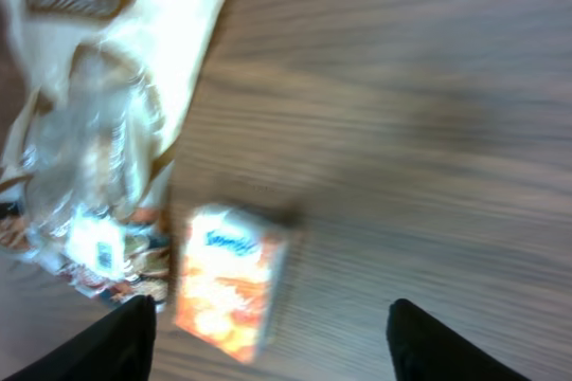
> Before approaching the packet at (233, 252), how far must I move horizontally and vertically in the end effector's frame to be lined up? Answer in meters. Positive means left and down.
[0.021, 0.028]
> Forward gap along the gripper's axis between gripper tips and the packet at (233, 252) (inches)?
2.8
